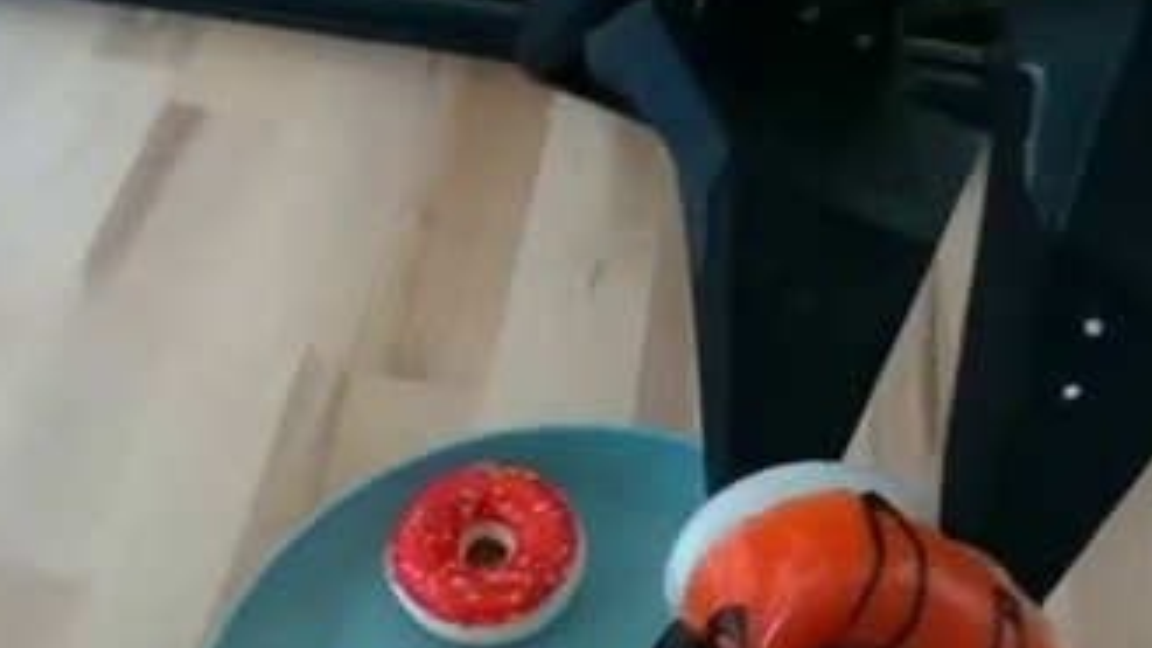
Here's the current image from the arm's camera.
**In three-dimensional space, how far apart are the red sprinkled donut at [484, 551] and the teal plate at [320, 621]? Give it in millimeters.**
Approximately 45 mm.

**The red sprinkled donut at [484, 551] width? Give it in millimeters.**
Approximately 49 mm.

